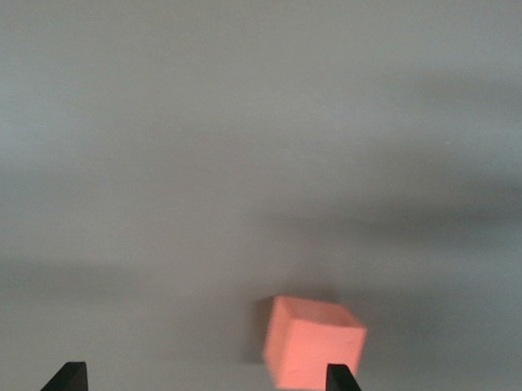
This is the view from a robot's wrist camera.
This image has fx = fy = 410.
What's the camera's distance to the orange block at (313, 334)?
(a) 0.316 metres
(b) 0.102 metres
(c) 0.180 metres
a

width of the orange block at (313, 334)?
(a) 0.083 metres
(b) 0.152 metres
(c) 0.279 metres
a

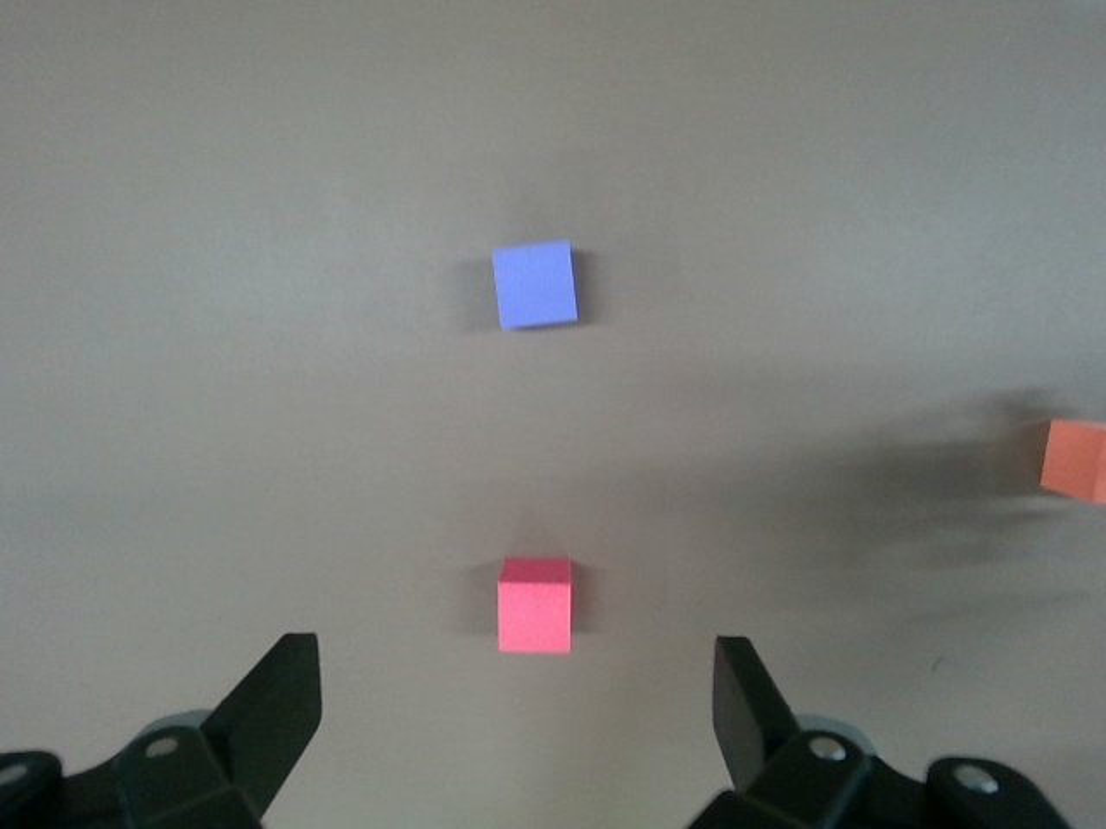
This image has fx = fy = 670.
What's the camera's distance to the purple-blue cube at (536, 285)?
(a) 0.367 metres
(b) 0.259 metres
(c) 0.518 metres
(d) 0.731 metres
c

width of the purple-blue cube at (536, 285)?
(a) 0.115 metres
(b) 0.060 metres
b

